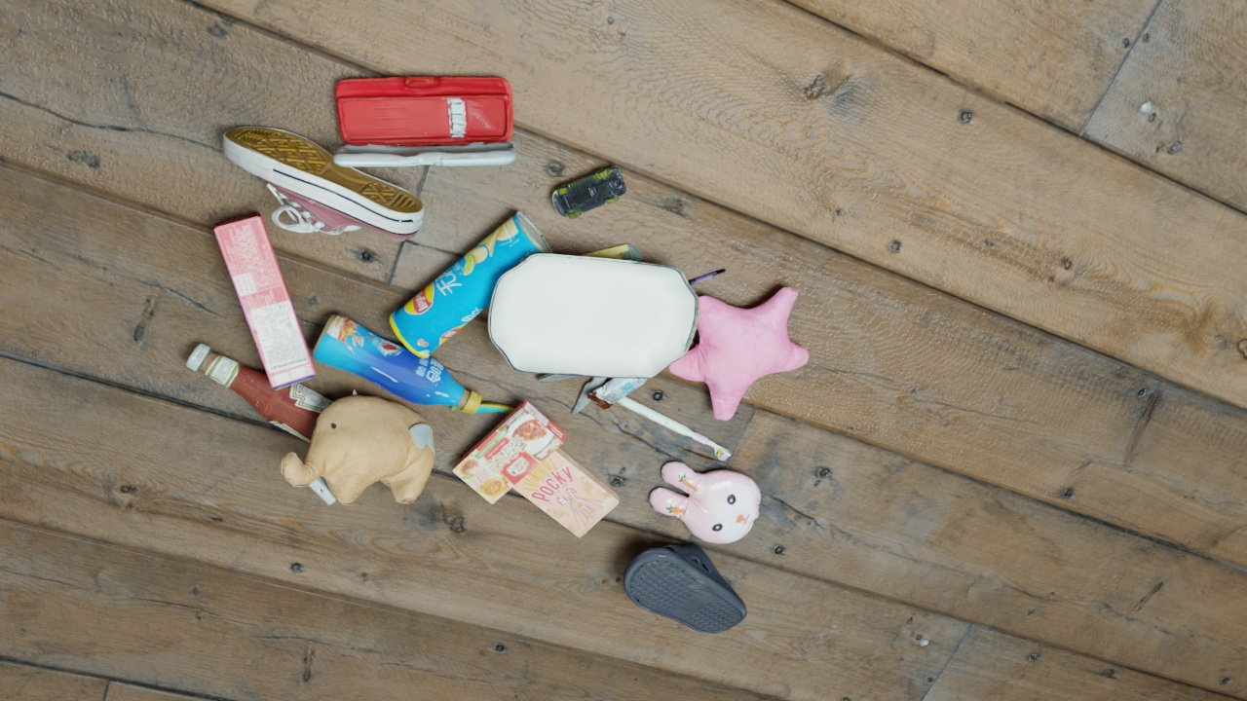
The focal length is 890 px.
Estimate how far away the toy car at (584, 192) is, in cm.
109.4
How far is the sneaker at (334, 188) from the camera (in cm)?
102.5
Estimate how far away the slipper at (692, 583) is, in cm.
134.5
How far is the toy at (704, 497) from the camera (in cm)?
129.9
